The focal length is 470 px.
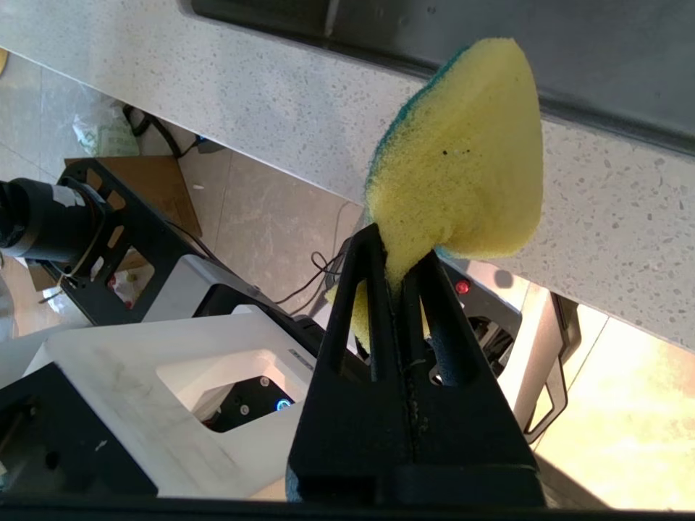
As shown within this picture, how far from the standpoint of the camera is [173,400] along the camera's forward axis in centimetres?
27.0

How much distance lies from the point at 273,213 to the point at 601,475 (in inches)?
45.45

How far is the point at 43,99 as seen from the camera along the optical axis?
201.0cm

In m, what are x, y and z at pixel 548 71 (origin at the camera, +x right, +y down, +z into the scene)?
(0.197, -0.185, 0.458)

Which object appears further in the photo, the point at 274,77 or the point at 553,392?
the point at 553,392

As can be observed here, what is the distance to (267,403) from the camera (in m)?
0.472

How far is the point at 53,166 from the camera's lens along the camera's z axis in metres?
2.017

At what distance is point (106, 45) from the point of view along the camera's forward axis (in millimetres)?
485

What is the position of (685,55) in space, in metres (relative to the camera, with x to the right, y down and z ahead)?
(0.290, -0.176, 0.399)

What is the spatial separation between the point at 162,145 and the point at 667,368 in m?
1.697

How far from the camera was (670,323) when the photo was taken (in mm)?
269

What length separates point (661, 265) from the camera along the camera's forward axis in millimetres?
265

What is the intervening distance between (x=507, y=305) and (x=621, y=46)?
610 mm

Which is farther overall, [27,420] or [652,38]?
[652,38]

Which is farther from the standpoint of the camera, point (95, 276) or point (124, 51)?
point (95, 276)

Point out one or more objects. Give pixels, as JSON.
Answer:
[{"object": "sponge", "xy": [459, 174]}]

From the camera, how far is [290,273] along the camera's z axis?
1.501 meters

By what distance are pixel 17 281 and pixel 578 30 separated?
3.006 metres
